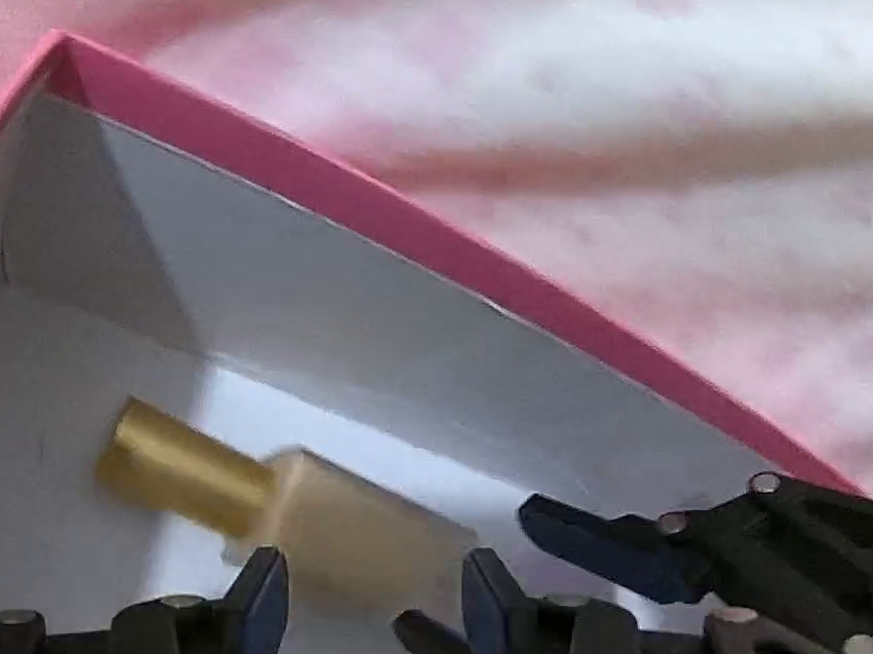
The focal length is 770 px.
Dragging the mouse pointer from the cream bottle near 353,540 to the gold cap near 159,465 in this image, which way would it move, right or left?
left
Suppose the pink box near 125,238 gets flicked horizontally so it crosses the whole picture before leaving. Does it go left or right?
right
